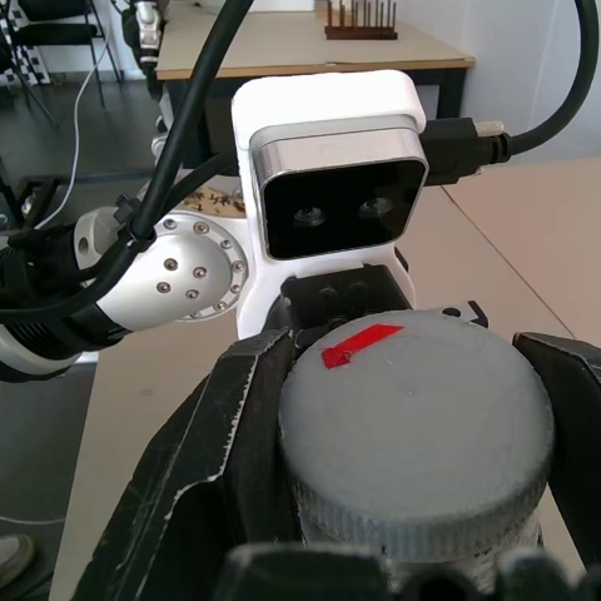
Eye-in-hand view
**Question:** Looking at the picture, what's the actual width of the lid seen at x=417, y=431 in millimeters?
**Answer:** 42 millimeters

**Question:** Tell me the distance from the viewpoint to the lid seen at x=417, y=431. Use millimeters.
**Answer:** 77 millimeters

